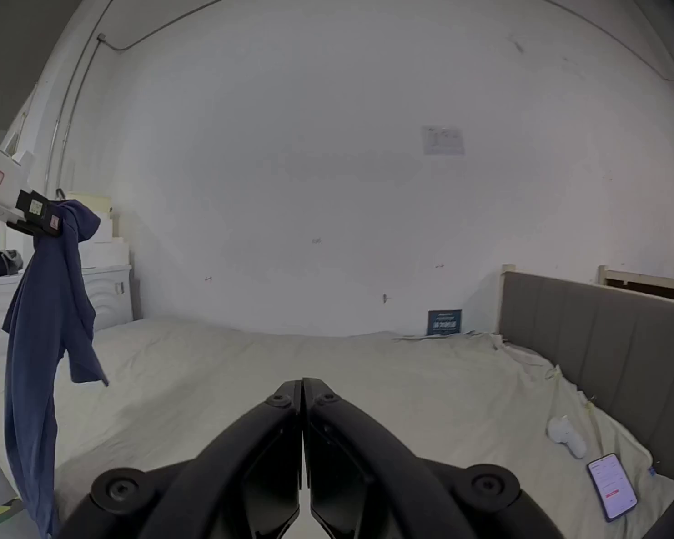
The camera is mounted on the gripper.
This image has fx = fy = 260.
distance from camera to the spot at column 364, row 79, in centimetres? About 117.9cm.
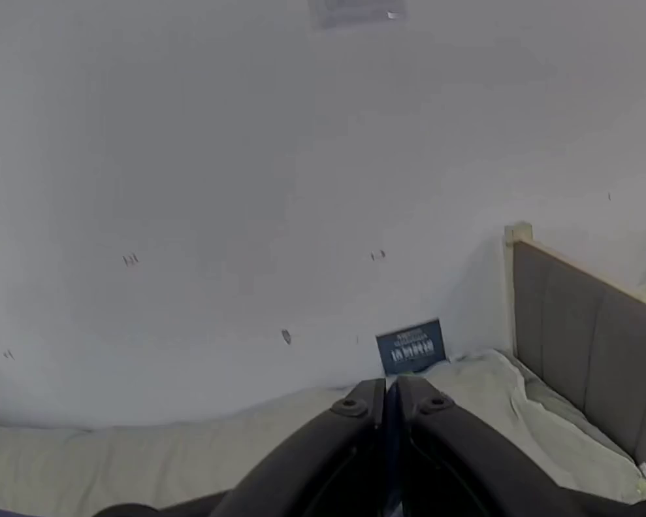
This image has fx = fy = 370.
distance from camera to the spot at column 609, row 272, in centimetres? About 93.5cm.
